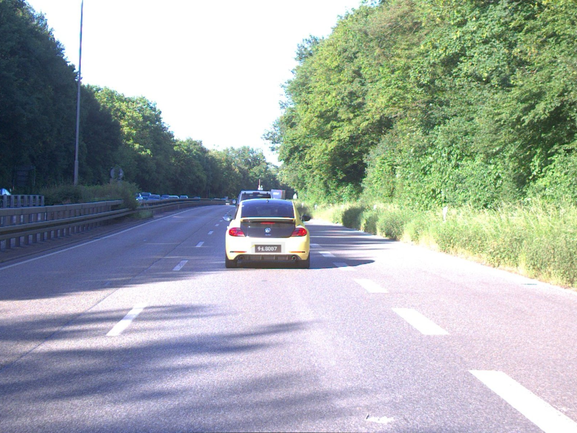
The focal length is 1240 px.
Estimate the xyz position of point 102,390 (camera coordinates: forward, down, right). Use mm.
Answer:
(9744, 1366, -1464)

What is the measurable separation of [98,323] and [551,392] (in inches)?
254

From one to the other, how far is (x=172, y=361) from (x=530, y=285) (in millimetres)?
11529

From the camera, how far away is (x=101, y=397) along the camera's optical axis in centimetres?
936

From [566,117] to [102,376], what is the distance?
95.1ft

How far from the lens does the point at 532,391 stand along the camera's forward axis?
993cm

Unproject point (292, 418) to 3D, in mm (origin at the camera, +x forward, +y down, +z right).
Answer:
(8588, 1395, 25)

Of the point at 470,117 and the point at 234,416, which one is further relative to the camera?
the point at 470,117

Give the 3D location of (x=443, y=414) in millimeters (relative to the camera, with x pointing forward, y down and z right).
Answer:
(8797, 1394, 1098)

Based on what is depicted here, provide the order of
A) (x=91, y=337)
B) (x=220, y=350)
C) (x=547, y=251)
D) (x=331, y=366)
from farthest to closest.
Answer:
(x=547, y=251), (x=91, y=337), (x=220, y=350), (x=331, y=366)

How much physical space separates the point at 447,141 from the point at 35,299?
37.6 metres

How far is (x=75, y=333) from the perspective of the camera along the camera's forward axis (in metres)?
13.7

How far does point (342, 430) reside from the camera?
816 cm

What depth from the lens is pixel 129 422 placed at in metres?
8.32

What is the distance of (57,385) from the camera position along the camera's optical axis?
993 centimetres

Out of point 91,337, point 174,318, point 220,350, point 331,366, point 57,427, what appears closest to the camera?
point 57,427

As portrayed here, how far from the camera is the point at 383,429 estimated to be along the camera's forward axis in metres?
8.22

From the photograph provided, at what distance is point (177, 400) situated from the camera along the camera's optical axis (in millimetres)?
9258

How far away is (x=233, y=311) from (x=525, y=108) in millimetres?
19332

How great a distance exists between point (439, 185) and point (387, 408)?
46225 millimetres

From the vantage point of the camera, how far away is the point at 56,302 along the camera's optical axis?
57.5 ft

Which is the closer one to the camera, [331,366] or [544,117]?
[331,366]

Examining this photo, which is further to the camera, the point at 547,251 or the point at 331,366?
the point at 547,251
